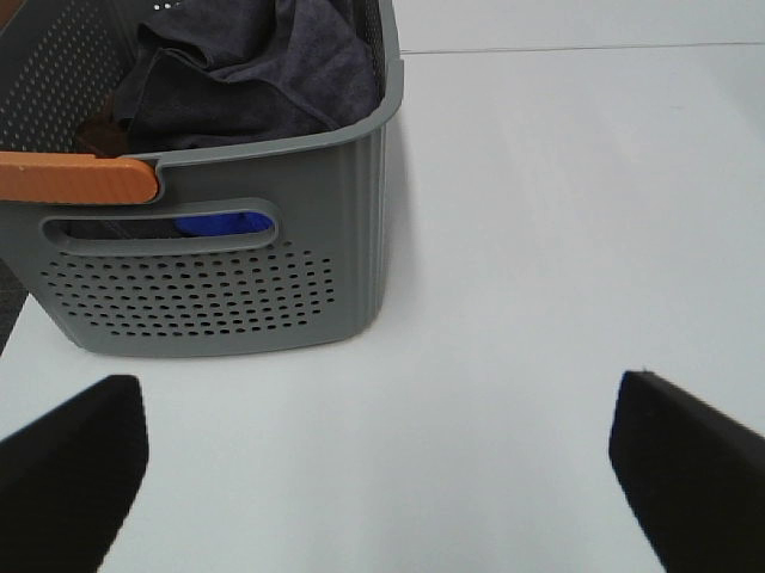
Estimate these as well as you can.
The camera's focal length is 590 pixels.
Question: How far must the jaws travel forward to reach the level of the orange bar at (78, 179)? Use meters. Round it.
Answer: Looking down the gripper's axis, the fingertips are behind the orange bar at (78, 179) by 0.17 m.

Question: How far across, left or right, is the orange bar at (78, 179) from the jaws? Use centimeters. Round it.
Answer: With respect to the gripper tips, the lateral displacement of the orange bar at (78, 179) is 14 cm left.

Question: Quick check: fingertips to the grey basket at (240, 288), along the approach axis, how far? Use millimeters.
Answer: The along-axis distance from the fingertips to the grey basket at (240, 288) works out to 227 mm.

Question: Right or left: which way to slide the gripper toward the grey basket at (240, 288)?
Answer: Relative to my fingers, the grey basket at (240, 288) is on my left.

